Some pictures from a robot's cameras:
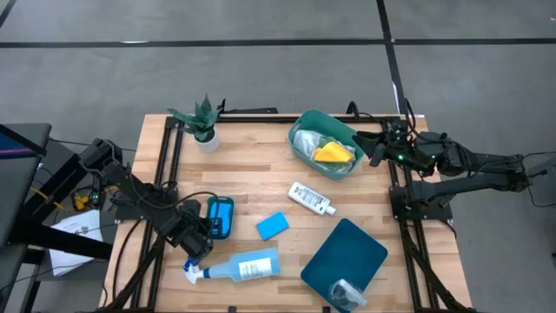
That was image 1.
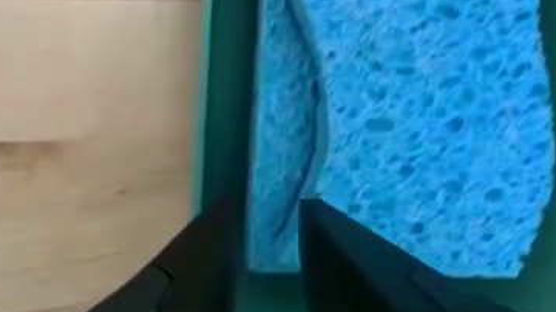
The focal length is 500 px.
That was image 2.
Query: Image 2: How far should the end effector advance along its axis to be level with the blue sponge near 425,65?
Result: 2.0 centimetres
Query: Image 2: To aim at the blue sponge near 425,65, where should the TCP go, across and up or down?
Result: right by 3.7 centimetres, then up by 2.9 centimetres
